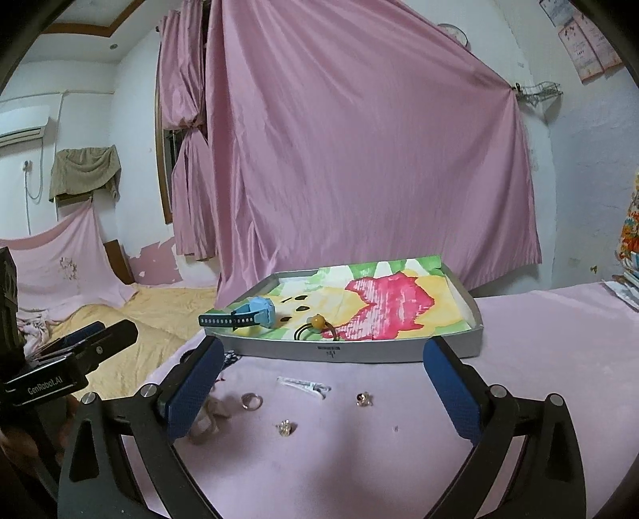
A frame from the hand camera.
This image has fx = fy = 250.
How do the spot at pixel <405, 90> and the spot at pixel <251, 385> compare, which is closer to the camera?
Should be the spot at pixel <251, 385>.

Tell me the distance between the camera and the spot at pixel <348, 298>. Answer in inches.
16.3 in from the camera.

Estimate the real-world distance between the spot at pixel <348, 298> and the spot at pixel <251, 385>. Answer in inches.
I get 8.9 in.

